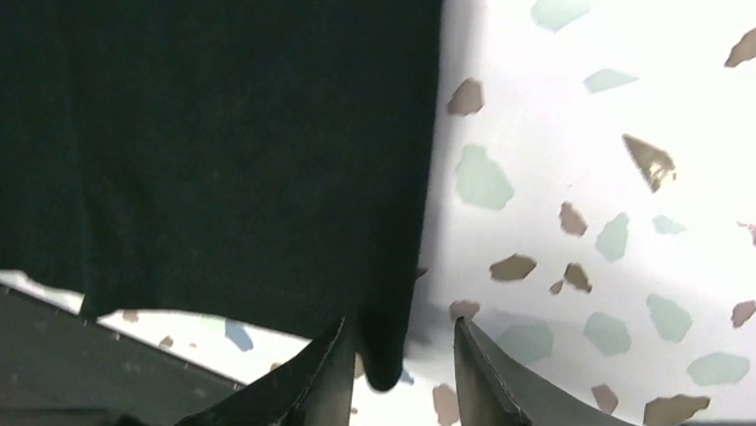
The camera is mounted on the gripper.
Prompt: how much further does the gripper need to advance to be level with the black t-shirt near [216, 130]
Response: 5.0 centimetres

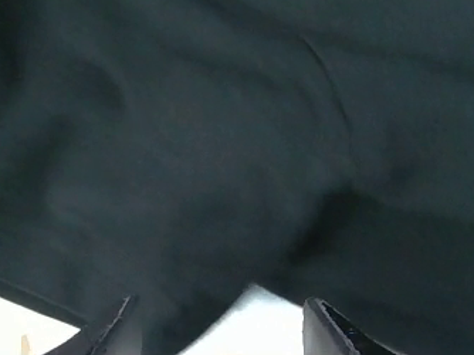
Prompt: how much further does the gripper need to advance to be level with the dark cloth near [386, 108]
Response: 4.7 centimetres

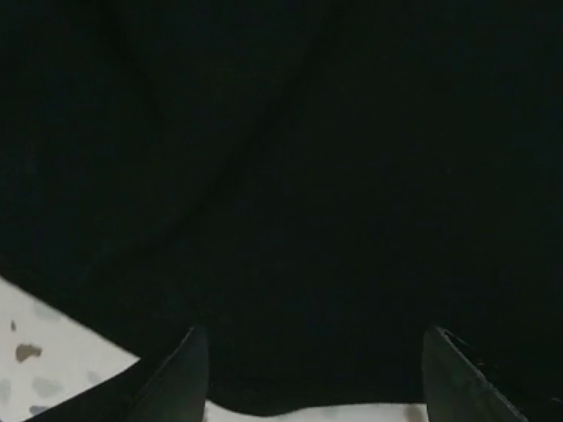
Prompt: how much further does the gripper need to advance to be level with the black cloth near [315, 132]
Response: 13.4 centimetres

